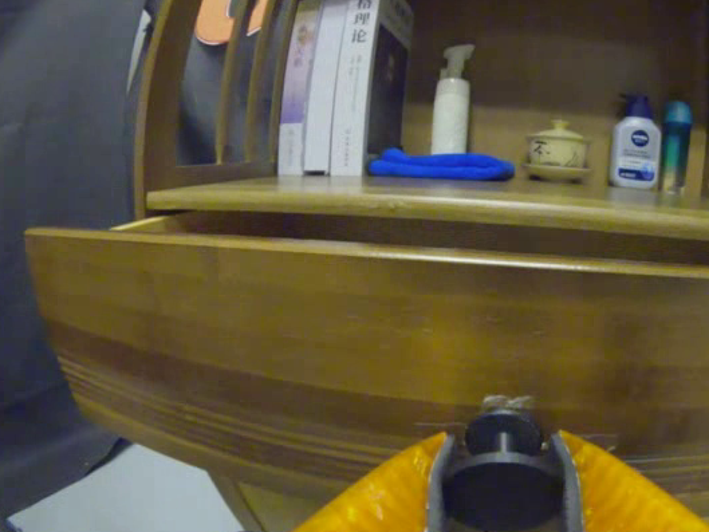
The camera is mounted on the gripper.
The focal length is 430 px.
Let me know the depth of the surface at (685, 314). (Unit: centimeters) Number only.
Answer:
10.3
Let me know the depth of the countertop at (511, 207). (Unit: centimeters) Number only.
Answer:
20.7
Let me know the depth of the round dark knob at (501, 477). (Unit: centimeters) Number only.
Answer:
9.5
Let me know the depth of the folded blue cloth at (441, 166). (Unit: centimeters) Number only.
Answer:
40.2
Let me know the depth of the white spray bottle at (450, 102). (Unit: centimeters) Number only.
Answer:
47.6
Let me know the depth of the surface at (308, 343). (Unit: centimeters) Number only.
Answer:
14.8
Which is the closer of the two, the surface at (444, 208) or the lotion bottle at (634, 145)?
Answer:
surface at (444, 208)
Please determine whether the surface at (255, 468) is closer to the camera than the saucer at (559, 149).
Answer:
Yes.
